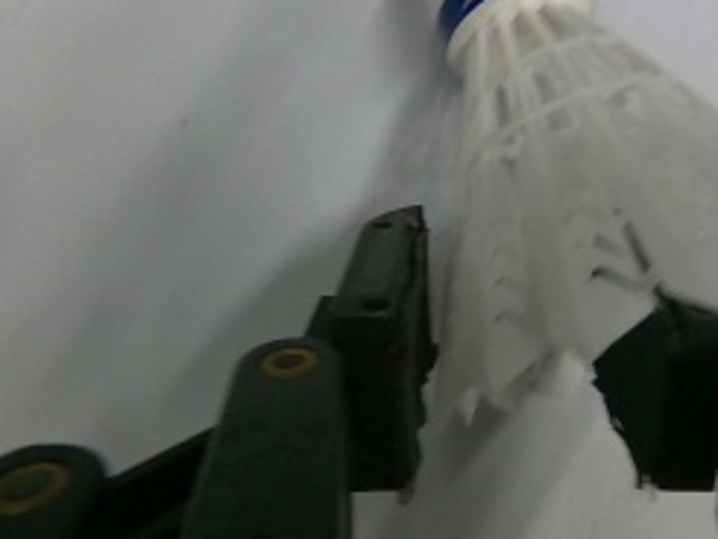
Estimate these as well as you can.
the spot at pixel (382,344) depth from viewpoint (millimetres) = 72
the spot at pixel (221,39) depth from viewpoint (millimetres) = 118
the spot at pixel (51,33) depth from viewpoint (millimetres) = 120
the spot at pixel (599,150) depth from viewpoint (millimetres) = 72
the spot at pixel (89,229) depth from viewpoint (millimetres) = 118
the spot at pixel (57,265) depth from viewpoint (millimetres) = 118
